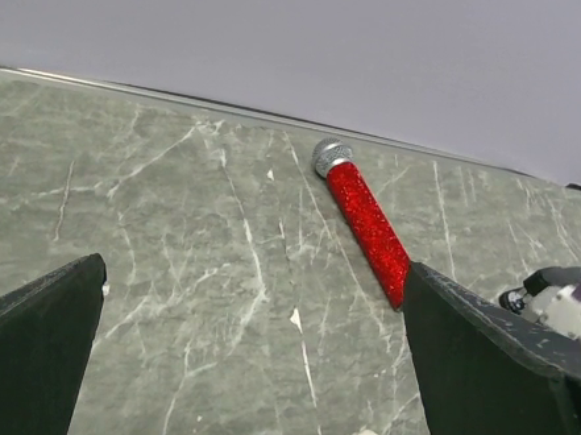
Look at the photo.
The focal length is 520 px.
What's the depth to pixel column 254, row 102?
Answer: about 70.0 cm
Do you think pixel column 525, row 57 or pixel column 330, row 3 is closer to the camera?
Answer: pixel column 330, row 3
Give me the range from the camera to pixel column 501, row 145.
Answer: about 82.4 cm
